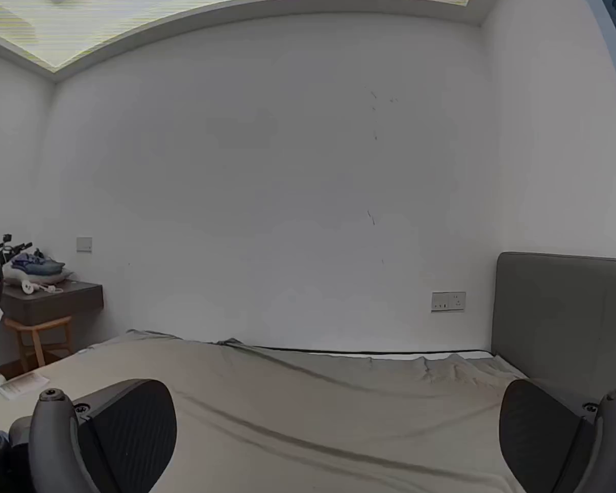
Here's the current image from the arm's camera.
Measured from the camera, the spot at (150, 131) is 149cm away.
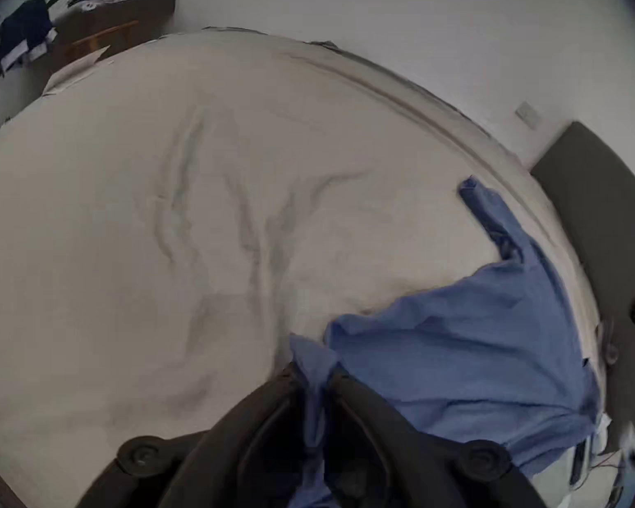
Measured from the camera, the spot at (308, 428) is 8cm away.
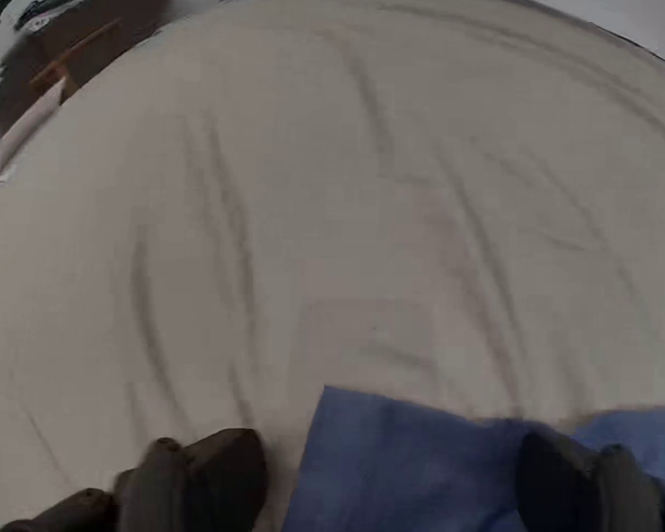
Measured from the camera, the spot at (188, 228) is 15cm away.
